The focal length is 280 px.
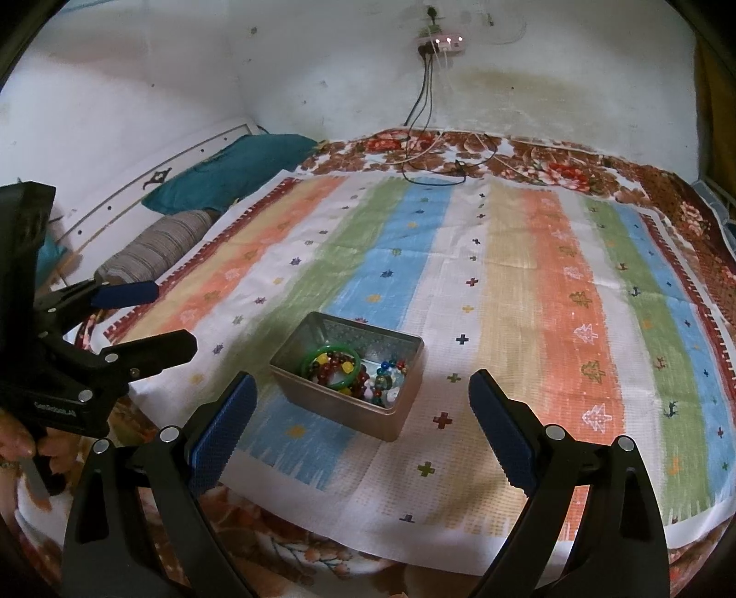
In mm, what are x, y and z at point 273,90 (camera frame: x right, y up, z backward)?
(-448, 995, -1014)

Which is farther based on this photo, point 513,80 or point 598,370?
point 513,80

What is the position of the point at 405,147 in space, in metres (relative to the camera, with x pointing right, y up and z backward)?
(0.145, 0.576, -0.950)

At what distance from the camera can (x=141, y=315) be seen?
479 mm

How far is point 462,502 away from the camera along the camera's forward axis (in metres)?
0.196

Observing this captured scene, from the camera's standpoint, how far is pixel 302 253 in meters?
0.554

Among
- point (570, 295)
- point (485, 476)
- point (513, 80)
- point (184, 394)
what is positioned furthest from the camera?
point (513, 80)

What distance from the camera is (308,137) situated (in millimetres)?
1142

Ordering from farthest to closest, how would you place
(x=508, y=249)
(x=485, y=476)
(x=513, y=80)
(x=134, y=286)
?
1. (x=513, y=80)
2. (x=508, y=249)
3. (x=485, y=476)
4. (x=134, y=286)

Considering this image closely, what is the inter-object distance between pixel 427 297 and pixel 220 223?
2.174 ft

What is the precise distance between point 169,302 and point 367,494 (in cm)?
54.2

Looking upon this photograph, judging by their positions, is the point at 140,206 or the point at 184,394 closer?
the point at 184,394

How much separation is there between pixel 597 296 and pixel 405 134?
928mm

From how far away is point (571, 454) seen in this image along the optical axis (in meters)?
0.057

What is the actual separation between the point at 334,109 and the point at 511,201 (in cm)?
86.4

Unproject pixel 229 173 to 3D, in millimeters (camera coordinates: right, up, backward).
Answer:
(-479, 441, -827)

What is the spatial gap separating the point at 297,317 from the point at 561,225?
583 millimetres

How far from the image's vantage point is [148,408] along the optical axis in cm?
30.0

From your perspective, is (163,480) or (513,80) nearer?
(163,480)

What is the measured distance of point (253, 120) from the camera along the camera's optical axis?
3.759 ft

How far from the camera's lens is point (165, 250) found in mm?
622

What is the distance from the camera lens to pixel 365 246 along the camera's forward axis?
0.544m

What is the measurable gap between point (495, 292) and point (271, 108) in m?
1.329
